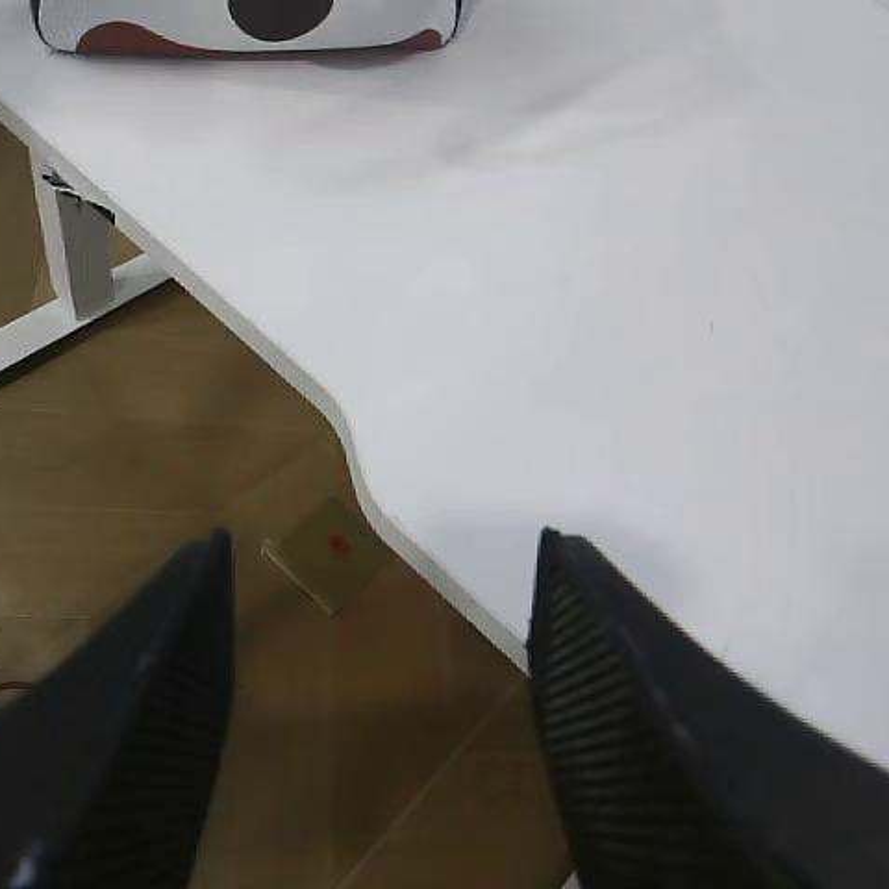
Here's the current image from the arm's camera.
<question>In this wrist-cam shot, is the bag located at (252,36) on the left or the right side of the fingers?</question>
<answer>Confirmed: left.</answer>
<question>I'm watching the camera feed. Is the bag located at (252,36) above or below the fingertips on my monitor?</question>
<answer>In the picture, the bag located at (252,36) is above the fingertips.</answer>
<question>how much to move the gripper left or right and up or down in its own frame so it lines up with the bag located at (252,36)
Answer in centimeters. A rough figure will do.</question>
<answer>Move the gripper 6 centimeters left and 5 centimeters up.</answer>
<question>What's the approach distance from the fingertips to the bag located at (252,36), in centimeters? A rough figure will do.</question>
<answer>Roughly 42 centimeters.</answer>
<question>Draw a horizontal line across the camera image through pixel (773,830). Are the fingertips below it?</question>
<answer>No.</answer>
